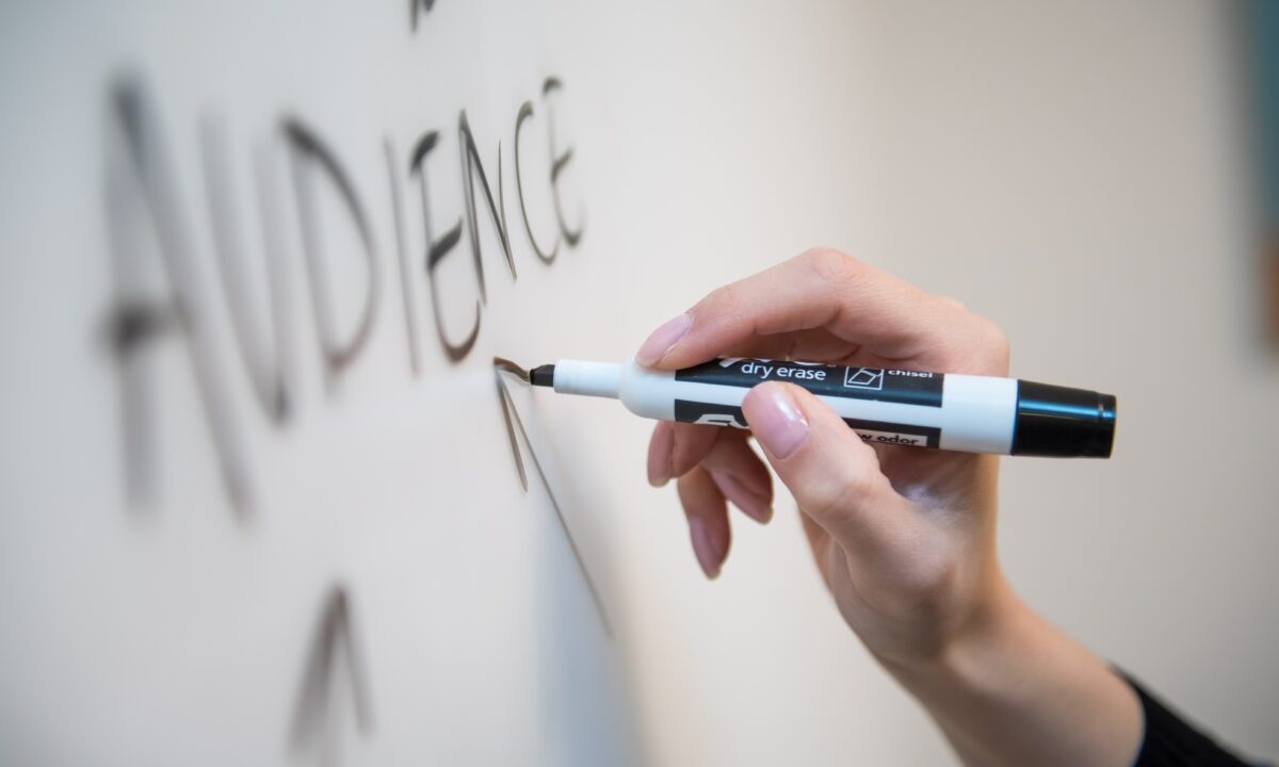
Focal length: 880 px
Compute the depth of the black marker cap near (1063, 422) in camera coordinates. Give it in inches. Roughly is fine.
Roughly 8 inches from the viewpoint.
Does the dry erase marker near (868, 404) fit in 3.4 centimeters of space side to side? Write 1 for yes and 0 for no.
1
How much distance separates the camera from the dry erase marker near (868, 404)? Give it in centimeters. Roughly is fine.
The depth is 20 centimeters.
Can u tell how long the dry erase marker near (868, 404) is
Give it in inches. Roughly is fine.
Somewhere around 5 inches.
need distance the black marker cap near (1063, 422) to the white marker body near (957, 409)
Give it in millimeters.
24 millimeters
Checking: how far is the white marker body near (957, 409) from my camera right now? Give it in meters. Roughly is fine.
Its depth is about 0.20 meters.
